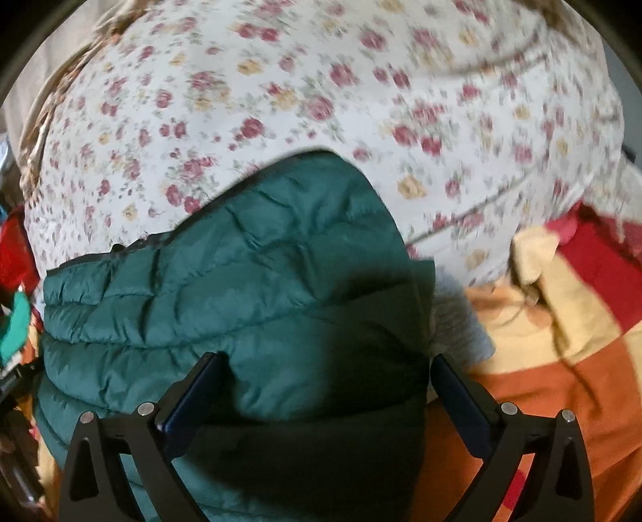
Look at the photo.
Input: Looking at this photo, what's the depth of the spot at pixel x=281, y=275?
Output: 11.5 cm
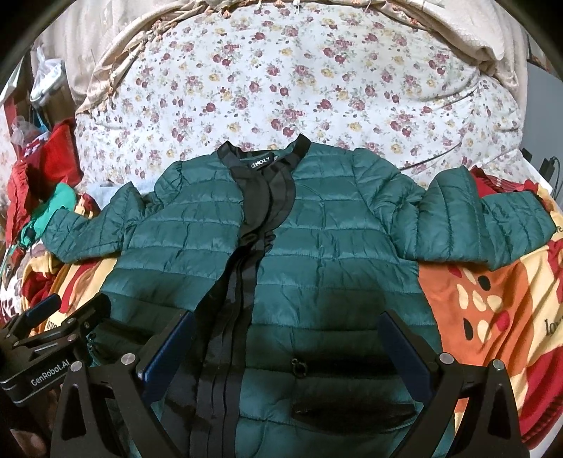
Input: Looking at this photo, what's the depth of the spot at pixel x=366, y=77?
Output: 34.4 cm
